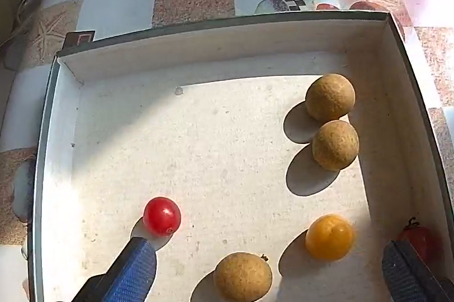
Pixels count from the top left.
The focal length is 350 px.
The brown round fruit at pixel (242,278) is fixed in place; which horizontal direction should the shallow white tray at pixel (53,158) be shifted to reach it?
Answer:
Right
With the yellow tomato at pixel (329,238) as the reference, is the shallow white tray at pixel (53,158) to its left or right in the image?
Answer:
Left
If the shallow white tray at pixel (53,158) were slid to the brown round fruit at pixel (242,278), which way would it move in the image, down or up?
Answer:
Down
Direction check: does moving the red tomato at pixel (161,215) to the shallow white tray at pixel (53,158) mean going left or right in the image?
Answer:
Left
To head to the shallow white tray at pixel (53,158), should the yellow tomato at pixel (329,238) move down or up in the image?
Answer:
Up
